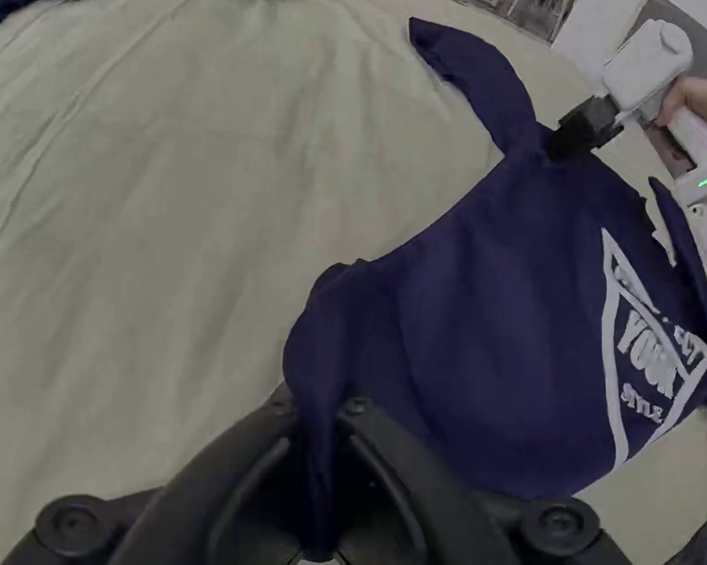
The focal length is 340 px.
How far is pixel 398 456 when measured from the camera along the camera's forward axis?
76 millimetres

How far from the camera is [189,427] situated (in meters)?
0.15

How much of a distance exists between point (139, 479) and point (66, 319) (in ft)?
0.32

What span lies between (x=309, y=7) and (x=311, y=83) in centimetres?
23.8

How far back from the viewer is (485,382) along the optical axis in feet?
0.60

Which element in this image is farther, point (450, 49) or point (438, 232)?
point (450, 49)

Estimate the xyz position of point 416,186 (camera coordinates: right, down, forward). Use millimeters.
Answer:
(52, -76, 260)

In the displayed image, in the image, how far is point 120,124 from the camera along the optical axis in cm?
21.1

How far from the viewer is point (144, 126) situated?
21.6cm

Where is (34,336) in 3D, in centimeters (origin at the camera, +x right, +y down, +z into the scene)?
(-18.1, 3.8, 13.5)

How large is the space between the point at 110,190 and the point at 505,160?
344 millimetres

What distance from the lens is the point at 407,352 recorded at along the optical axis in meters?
0.18

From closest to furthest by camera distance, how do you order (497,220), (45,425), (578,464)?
(45,425)
(578,464)
(497,220)

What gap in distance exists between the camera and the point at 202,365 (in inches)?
6.39

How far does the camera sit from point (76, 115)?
0.20 meters

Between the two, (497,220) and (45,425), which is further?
(497,220)

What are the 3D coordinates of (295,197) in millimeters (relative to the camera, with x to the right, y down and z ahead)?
(-39, -58, 224)

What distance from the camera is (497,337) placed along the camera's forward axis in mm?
201

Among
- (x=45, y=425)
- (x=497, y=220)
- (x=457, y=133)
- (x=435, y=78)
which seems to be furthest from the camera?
(x=435, y=78)

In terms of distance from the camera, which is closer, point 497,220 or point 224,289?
point 224,289

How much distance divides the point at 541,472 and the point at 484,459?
0.04 meters

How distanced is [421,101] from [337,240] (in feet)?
0.70

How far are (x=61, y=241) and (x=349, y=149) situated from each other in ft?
0.74
